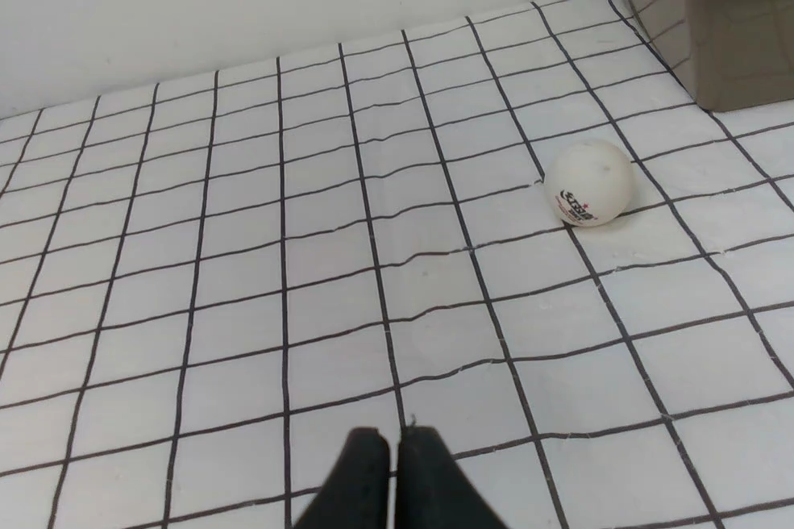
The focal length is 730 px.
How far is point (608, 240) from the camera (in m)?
0.33
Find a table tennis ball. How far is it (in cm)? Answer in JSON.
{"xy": [589, 176], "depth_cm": 32.0}
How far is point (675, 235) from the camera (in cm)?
32.8
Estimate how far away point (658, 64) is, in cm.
43.4
